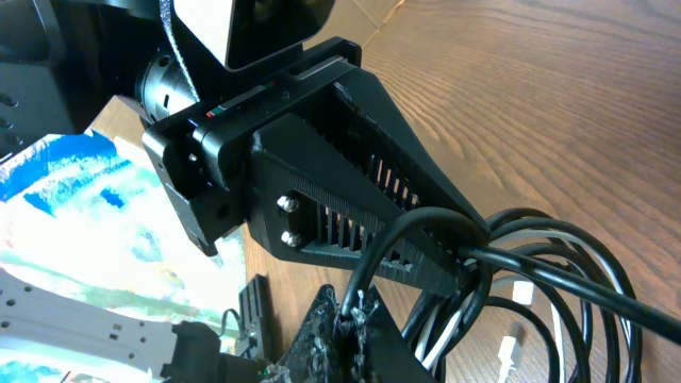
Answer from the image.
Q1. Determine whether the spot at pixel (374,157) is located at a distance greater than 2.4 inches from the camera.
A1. yes

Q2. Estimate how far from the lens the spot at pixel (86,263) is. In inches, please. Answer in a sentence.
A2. The depth is 36.4 inches.

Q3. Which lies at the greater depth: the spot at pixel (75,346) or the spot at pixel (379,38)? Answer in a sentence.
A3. My answer is the spot at pixel (379,38).

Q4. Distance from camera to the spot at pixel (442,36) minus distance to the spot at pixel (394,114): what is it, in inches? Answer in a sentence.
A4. It's 18.8 inches deeper.

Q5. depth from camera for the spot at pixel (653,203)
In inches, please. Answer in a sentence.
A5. It's about 10.5 inches away.

